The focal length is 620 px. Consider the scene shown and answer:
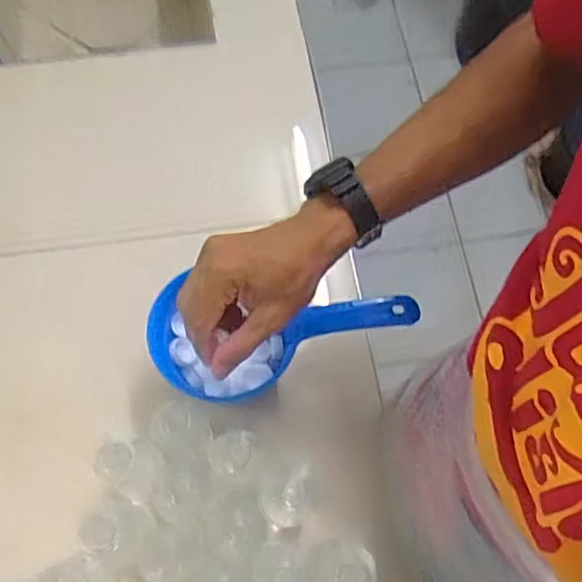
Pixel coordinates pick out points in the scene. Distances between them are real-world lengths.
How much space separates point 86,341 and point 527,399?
0.545 metres

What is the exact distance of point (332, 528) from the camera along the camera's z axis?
24.50 inches

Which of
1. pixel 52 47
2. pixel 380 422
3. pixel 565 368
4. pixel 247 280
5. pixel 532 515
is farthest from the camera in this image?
pixel 52 47

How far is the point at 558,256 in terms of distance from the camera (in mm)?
325

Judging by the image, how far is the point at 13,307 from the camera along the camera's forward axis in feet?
2.454

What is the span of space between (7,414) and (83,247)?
8.83 inches

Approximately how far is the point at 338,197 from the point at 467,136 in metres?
0.103

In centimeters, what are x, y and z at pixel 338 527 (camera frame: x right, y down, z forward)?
(4.9, 24.6, 62.4)

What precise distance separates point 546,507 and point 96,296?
0.582 m

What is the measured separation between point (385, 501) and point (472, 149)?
0.371 metres

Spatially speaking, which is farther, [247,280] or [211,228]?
[211,228]

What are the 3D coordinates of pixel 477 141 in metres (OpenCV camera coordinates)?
(0.136, -0.108, 0.470)

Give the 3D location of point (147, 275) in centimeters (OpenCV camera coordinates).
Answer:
(-18.1, -1.8, 76.7)

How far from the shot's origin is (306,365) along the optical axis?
26.29 inches

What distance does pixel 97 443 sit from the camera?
0.703 meters

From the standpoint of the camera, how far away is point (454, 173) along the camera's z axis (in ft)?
1.582

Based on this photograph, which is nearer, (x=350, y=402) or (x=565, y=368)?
(x=565, y=368)

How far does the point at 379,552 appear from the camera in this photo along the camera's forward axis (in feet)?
2.016

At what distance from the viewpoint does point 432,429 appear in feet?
1.722

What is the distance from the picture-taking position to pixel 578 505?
32.4cm

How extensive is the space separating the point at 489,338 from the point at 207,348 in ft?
0.673

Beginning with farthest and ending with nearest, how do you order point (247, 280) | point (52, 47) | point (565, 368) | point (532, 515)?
point (52, 47) → point (247, 280) → point (532, 515) → point (565, 368)

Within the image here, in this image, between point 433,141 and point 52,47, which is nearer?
point 433,141
